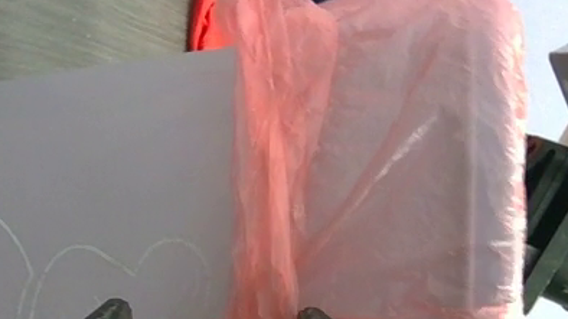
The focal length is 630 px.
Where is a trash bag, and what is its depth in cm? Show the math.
Position in the image: (381, 93)
Opposite edges: (232, 269), (521, 269)
Size in pixels = 521 - 232 = 289 px
Actual size ≈ 6.3 cm
Depth = focal length × actual size / size in pixels = 630 × 6.3 / 289 = 13.7 cm
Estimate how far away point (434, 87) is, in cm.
14.4
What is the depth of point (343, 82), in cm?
15.3
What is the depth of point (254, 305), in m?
0.144
